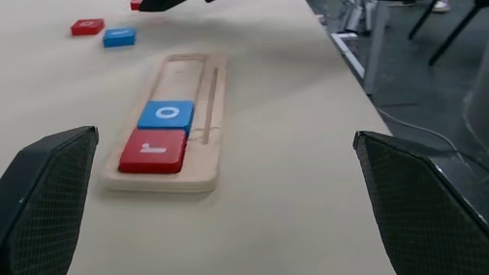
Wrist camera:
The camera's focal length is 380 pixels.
to get centred horizontally in the frame, the red block at (153, 152) needs to go right.
The displacement taking the red block at (153, 152) to the blue block at (174, 113), expressed in the camera's left/right, up/down and forward/back, is 0.9 centimeters to the right, 2.0 centimeters up and 3.0 centimeters forward.
